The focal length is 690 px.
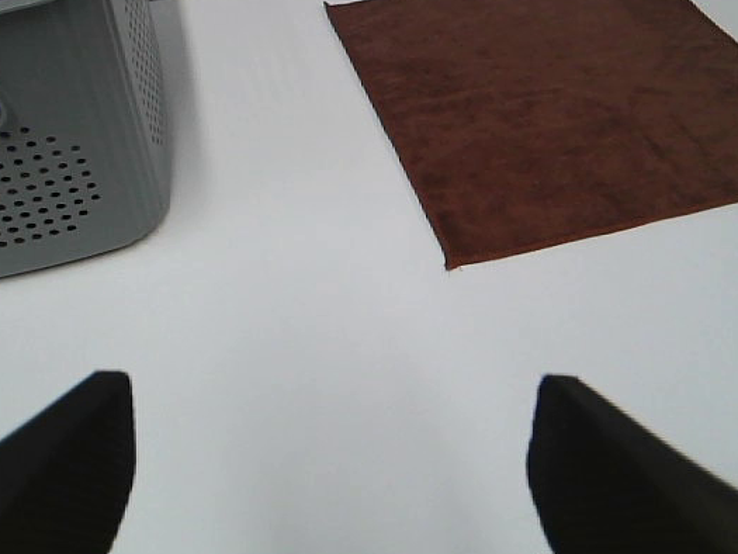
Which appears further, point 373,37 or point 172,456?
point 373,37

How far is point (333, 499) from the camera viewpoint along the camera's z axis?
367 millimetres

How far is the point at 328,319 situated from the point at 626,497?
348 mm

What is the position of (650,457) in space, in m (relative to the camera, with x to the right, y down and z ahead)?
(0.036, 0.023, 0.094)

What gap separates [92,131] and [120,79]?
0.034 m

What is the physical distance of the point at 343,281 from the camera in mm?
455

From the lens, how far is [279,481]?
1.219 ft

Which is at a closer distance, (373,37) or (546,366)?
(546,366)

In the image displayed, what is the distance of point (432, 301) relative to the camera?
0.445 m

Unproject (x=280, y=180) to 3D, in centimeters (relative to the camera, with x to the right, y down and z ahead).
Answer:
(-6.6, -7.2, 51.2)

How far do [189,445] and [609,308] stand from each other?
26.6 centimetres

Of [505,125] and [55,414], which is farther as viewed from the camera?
[505,125]

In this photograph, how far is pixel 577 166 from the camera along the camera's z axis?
523 millimetres

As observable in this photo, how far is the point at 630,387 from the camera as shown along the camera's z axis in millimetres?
411

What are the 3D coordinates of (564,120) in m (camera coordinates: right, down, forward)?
(0.155, -0.125, 0.556)

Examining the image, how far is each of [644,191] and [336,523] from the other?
32.0 cm

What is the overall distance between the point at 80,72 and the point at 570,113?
37.4 cm

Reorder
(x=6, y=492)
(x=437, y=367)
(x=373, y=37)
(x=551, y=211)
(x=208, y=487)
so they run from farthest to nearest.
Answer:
(x=373, y=37) → (x=551, y=211) → (x=437, y=367) → (x=208, y=487) → (x=6, y=492)

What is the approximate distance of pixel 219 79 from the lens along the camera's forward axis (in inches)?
23.13

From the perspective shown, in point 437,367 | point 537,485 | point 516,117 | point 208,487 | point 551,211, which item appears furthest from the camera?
point 516,117

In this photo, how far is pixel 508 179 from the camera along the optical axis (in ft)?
1.685

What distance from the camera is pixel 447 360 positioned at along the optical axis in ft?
1.374

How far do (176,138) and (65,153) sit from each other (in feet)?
0.521
